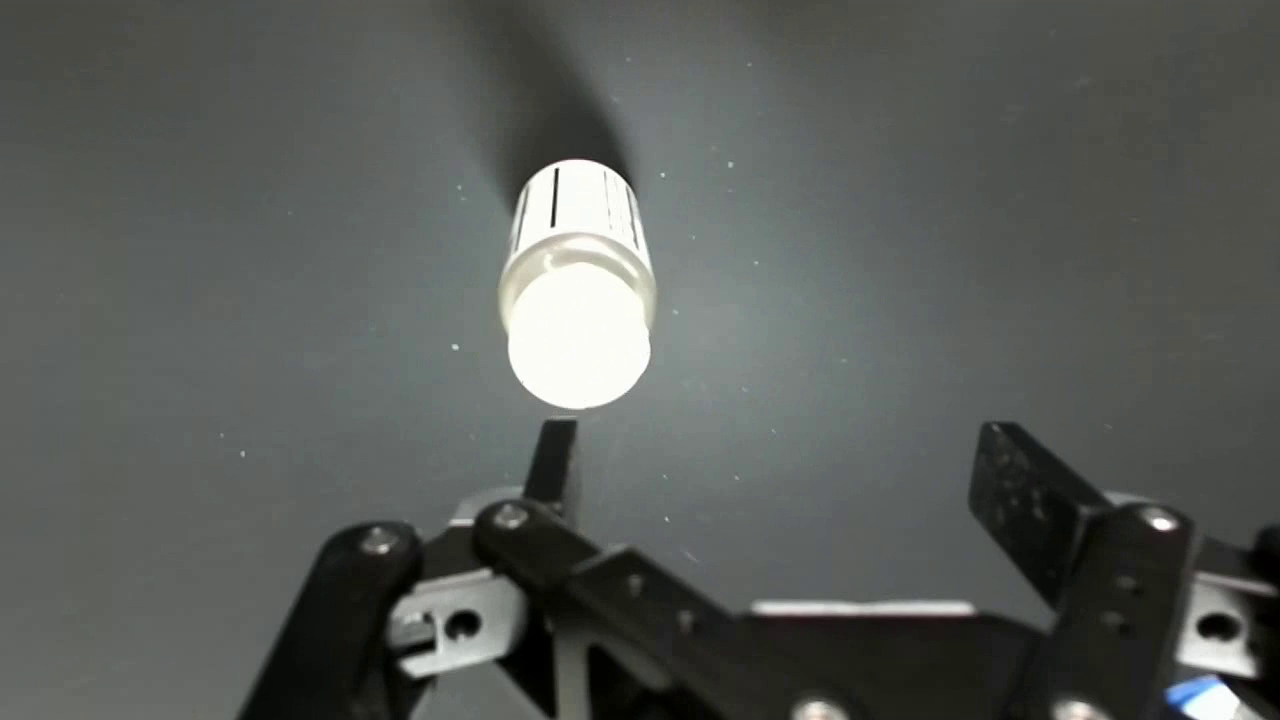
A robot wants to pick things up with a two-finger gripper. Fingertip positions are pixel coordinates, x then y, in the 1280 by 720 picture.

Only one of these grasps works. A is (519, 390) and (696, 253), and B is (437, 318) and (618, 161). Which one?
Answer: A

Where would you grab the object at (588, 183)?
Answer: [[463, 297], [688, 294]]

